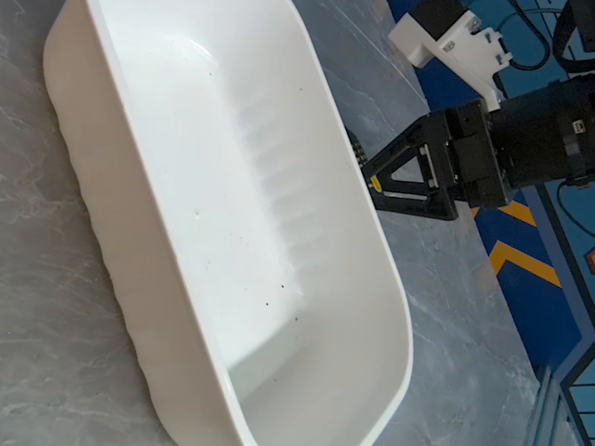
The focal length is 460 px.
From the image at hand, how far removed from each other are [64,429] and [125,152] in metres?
0.106

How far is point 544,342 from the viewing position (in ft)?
2.305

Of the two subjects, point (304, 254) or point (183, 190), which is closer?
point (183, 190)

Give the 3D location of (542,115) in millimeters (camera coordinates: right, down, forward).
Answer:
(146, -63, 330)

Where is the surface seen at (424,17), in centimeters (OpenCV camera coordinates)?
(8.5, -13.8, 35.9)

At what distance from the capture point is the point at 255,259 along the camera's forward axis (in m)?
0.290

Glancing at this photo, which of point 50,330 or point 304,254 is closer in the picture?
point 50,330

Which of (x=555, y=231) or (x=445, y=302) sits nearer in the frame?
(x=445, y=302)

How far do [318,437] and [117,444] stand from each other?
0.093m

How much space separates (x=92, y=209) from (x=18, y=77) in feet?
0.224

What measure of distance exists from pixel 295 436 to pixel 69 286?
12.7 cm

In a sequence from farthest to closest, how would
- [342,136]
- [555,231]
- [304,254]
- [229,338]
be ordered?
[555,231]
[304,254]
[342,136]
[229,338]

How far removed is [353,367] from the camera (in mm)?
285

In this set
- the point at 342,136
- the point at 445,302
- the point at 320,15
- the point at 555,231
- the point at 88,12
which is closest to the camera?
the point at 88,12

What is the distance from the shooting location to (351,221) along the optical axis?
30.6cm

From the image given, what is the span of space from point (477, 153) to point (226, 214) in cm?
16.5

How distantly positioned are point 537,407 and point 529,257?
0.578 feet

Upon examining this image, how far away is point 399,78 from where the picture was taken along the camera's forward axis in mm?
594

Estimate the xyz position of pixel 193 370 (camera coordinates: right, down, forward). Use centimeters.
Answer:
(-4.0, 5.2, 16.8)

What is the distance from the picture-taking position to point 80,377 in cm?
17.9

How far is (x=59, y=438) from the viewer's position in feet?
0.544

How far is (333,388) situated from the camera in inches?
10.52

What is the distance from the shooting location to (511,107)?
1.115 ft
